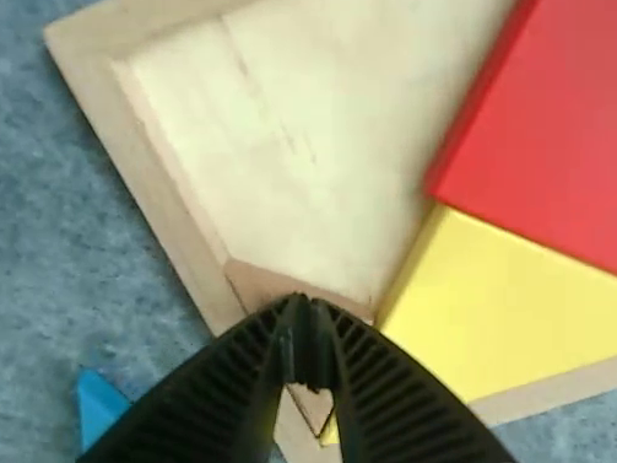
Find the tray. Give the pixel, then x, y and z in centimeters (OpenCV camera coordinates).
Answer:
[146, 116], at (-3.1, -2.2, 10.8)

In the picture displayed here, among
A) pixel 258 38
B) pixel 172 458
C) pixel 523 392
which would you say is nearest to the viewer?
pixel 172 458

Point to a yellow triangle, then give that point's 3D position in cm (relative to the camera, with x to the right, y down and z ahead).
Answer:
(528, 311), at (4.7, 1.7, 11.8)

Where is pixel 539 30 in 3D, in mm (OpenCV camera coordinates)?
(41, -36, 95)

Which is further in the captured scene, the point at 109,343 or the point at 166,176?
the point at 109,343

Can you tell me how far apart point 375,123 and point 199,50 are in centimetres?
3.7

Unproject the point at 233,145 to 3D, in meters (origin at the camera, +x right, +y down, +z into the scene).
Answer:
(-0.015, -0.018, 0.114)

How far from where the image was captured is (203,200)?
0.389 ft

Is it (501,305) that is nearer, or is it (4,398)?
(501,305)

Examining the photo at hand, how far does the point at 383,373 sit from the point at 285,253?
0.036 metres

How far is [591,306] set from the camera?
0.383ft

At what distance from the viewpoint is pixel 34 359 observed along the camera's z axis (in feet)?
0.456

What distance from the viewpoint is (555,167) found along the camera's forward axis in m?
0.104

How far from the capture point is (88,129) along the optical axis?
116 millimetres

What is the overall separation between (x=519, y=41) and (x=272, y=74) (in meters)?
0.047

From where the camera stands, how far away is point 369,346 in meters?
0.107

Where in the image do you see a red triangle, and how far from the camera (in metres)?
[575, 122], 0.101 metres

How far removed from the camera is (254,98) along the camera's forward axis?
0.362 feet

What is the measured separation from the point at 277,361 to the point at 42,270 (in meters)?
0.059

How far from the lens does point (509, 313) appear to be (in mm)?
118
